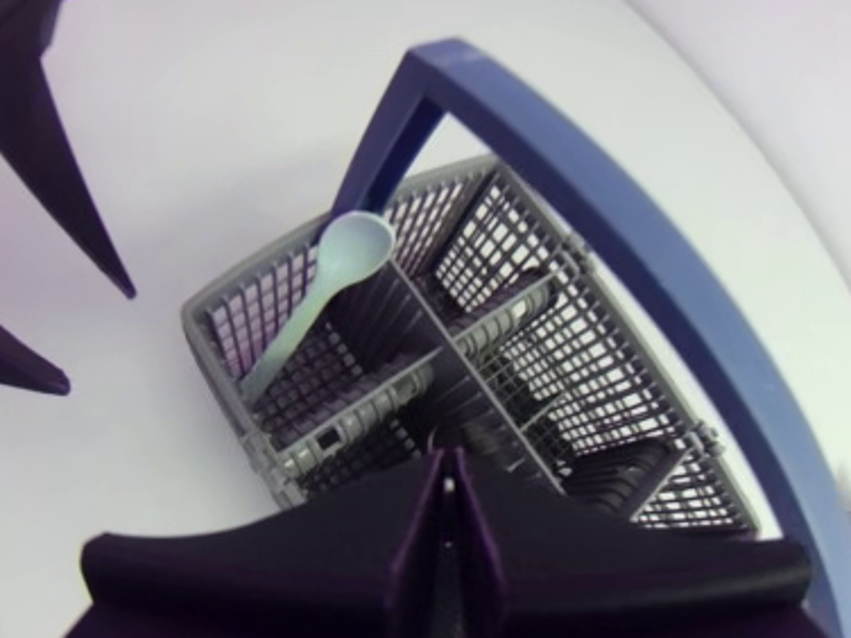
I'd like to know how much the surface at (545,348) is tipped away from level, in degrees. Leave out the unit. 84
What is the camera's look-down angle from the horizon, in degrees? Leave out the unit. 63
